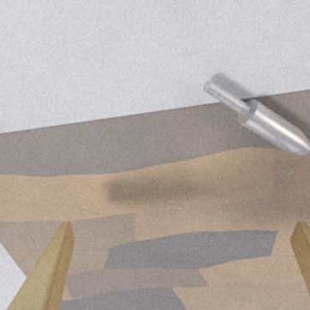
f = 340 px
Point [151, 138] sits 12.8 cm from the camera.
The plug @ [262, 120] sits 11.2 cm from the camera.
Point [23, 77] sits 11.3 cm from the camera.
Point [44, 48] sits 10.6 cm from the camera.
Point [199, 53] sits 10.7 cm from the camera.
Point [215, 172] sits 13.9 cm from the camera.
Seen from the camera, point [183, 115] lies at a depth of 12.2 cm.
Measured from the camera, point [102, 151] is 13.2 cm away.
